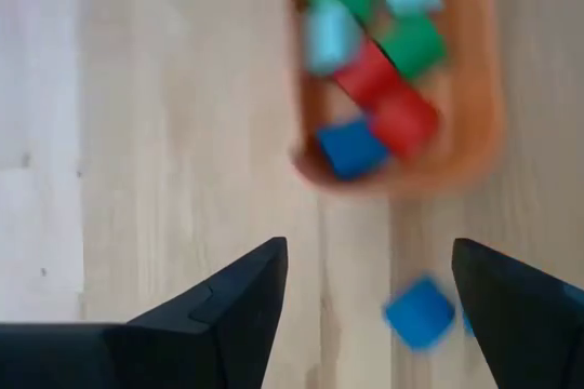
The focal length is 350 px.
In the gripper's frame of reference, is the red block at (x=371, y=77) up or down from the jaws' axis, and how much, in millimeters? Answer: Up by 52 mm
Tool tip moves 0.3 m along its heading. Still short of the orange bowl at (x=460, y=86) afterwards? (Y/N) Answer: N
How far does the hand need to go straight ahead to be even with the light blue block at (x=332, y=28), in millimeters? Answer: Roughly 134 mm
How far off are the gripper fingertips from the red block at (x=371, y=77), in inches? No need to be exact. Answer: Roughly 5 in
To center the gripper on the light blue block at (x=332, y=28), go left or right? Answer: Left
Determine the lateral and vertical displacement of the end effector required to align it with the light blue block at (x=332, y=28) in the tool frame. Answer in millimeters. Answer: Left by 13 mm, then up by 80 mm
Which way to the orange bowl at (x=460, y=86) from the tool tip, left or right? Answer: Right
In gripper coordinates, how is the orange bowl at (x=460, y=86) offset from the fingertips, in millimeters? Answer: Right by 66 mm, then up by 46 mm, then forward by 132 mm
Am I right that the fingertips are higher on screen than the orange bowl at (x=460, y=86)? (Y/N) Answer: N
